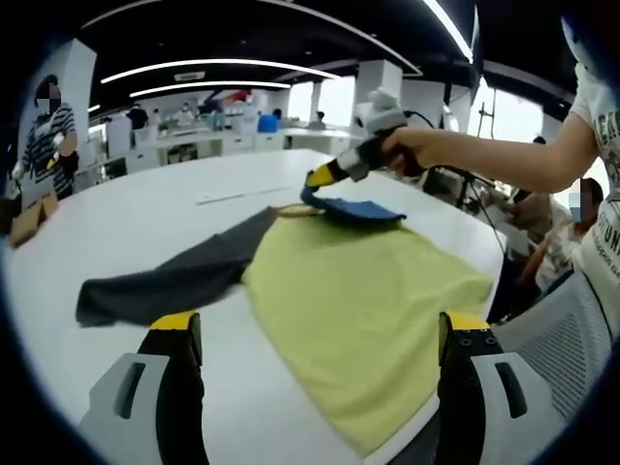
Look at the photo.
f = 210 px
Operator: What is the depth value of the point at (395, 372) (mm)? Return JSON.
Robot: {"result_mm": 162}
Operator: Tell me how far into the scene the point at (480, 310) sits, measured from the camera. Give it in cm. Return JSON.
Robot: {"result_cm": 22.6}
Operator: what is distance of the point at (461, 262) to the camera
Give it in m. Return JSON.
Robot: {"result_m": 0.336}
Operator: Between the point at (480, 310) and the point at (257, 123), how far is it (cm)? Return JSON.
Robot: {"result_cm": 265.1}
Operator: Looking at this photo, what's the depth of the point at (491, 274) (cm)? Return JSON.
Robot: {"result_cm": 30.1}
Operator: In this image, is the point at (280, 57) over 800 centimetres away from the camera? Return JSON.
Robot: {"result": false}
